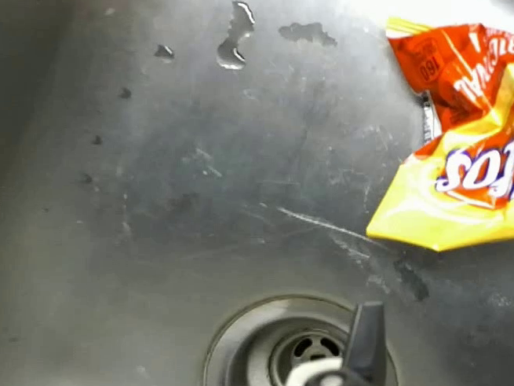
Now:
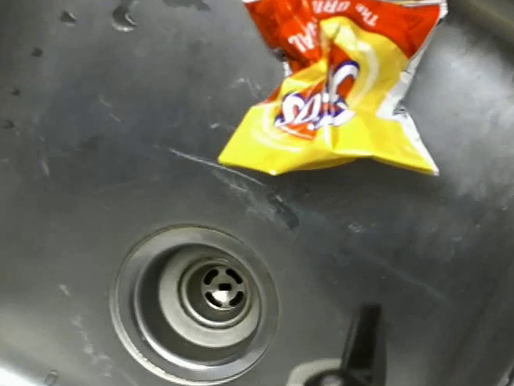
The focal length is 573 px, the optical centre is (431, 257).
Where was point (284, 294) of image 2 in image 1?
[405, 377]
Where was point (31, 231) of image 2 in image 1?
[106, 304]
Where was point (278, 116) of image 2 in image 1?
[440, 178]
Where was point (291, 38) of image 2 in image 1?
[457, 82]
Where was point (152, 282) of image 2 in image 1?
[244, 361]
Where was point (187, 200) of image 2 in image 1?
[295, 267]
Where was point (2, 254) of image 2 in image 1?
[69, 331]
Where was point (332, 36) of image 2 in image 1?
out of view
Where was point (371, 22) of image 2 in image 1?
out of view
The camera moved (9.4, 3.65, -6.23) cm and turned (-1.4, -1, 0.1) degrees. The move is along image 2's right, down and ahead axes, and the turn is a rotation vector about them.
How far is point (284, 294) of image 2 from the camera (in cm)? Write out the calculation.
Same point in image 1: (405, 377)
Lens distortion: small
Without the rotation = (405, 377) rotated by (1.4, 1, -0.1) degrees = (415, 362)
Shift in x = 415 − 284 = 131 px
Pixels from centre = 415 − 431 = -16 px
Depth = (focal length × move right − pixels from centre × move ahead) ÷ shift = (573 × 9.4 − (-16) × (-6.23)) ÷ 131 = (5386.2 − 99.68) ÷ 131 = 5286.52 ÷ 131 = 40.4 cm
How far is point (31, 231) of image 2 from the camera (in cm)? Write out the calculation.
Same point in image 1: (106, 304)
Lens distortion: small
Without the rotation = (106, 304) rotated by (1.4, 1, -0.1) degrees = (120, 290)
Shift in x = 120 − 31 = 89 px
Pixels from centre = 120 − 431 = -311 px
Depth = (focal length × move right − pixels from centre × move ahead) ÷ shift = (573 × 9.4 − (-311) × (-6.23)) ÷ 89 = (5386.2 − 1937.53) ÷ 89 = 3448.67 ÷ 89 = 38.7 cm
